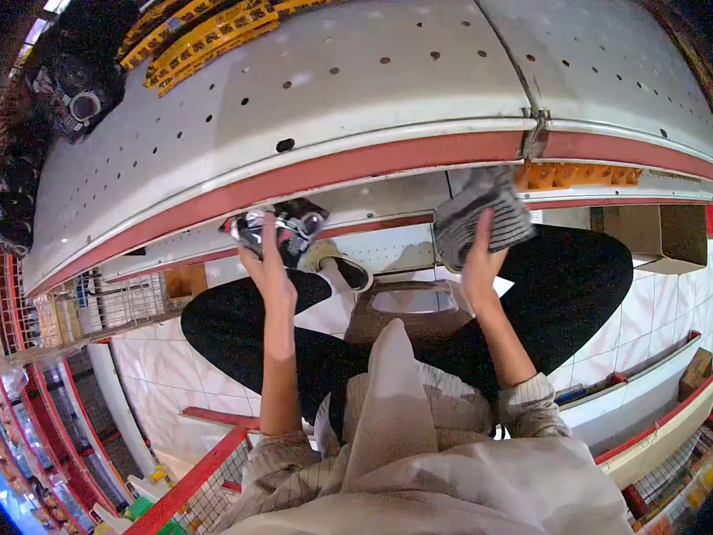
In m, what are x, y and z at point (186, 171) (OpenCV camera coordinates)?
(-0.094, -0.054, 0.124)

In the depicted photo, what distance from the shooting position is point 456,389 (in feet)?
1.231

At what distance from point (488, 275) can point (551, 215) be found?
1.974ft

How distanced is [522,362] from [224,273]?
933 mm

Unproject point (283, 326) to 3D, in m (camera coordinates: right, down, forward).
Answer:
(-0.095, 0.077, 0.345)

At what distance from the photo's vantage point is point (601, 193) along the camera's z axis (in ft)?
1.002

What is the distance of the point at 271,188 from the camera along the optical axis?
13.7 cm

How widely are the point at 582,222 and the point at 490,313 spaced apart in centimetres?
65.7

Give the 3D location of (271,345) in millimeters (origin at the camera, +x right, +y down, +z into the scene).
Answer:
(-113, 104, 345)

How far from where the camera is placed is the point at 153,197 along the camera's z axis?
0.129 metres

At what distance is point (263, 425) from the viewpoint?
1.077 feet

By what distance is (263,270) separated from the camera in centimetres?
33.6

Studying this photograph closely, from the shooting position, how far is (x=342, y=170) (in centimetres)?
13.0

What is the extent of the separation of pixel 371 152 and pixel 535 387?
14.97 inches

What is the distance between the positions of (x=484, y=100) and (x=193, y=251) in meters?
0.530

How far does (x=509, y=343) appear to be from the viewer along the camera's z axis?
1.026ft

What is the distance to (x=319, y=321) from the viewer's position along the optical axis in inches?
40.11
